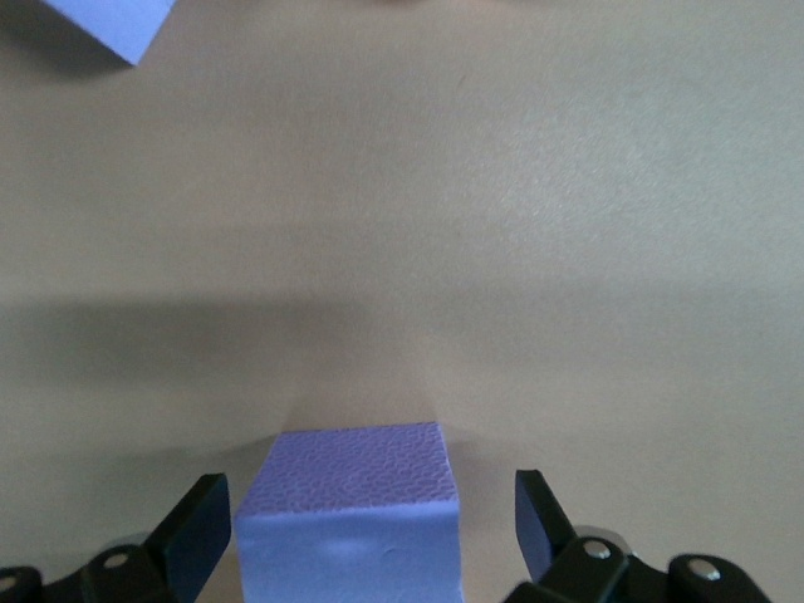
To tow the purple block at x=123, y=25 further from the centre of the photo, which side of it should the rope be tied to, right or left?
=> left
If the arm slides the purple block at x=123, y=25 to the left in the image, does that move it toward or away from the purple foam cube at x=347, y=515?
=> away from
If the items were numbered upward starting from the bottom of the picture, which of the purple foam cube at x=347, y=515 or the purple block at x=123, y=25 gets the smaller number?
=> the purple foam cube
